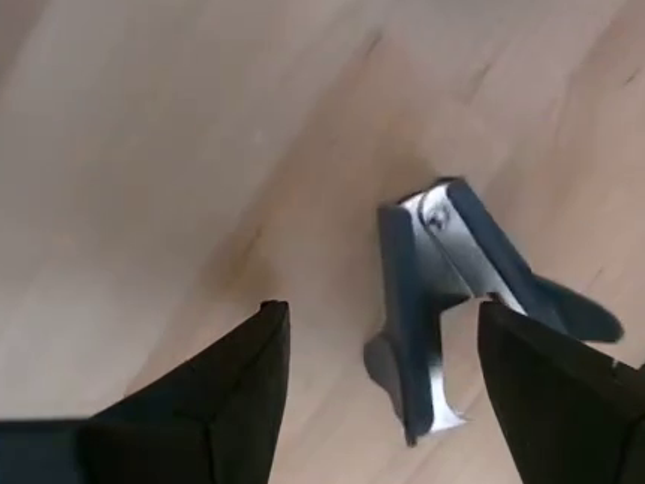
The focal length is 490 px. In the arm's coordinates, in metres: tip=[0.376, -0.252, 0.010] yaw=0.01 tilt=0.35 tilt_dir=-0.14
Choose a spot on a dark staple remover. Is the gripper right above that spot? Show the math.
Dark staple remover: pixel (437, 306)
Where the gripper would land: (372, 308)
Gap right in the picture ≈ 0.012 m
Gap up in the picture ≈ 0.003 m
Picture right, in the arm's axes = (cos(yaw), sin(yaw)) = (cos(0.01), sin(0.01)) = (1.000, 0.010)
Picture up, in the arm's axes = (-sin(yaw), cos(yaw)) = (-0.010, 1.000)
Move = gap right · picture right + gap up · picture up = 0.012 · (1.000, 0.010) + 0.003 · (-0.010, 1.000) = (0.012, 0.003) m
Goal = tip + move = (0.376, -0.252) + (0.012, 0.003) = (0.388, -0.249) m
Distance to move = √(0.012² + 0.003²) = 0.012 m
Lined up (within 0.02 m)? 0.012 < 0.02, so yes
